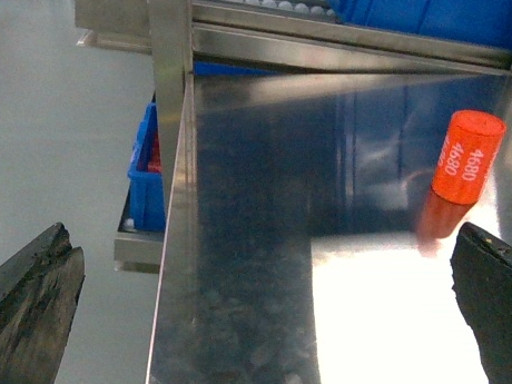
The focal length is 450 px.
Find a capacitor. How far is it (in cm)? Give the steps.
Position in the image: (468, 157)
Opposite edges: (452, 202), (482, 111)
Size in the image = sqrt((482 - 452)^2 + (202 - 111)^2) = 96 px
True size: about 9.4 cm
Depth = focal length * true size / size in the image = 450 * 9.4 / 96 = 44.1 cm
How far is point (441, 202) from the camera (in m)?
0.452
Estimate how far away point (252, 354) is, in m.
0.304
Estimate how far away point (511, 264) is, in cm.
8.2
